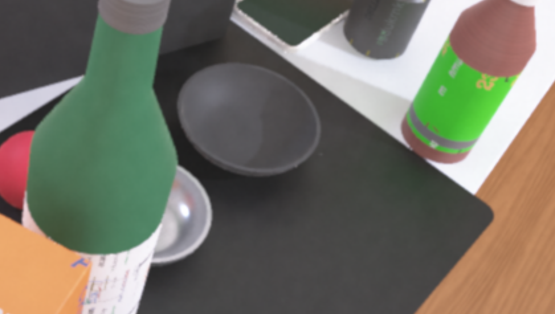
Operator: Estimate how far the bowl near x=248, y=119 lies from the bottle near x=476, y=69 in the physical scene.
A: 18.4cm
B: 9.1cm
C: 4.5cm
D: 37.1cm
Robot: A
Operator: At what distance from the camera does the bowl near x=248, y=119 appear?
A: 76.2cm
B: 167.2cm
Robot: A
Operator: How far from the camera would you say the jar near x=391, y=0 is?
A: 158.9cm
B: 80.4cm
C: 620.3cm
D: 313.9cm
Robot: B
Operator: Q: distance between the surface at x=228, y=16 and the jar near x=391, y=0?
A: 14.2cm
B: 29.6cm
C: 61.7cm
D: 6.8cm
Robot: A
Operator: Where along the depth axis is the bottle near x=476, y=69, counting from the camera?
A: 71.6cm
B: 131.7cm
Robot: A
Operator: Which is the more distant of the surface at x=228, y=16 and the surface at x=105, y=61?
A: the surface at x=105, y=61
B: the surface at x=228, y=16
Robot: B
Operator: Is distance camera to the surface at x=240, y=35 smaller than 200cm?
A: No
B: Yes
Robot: B
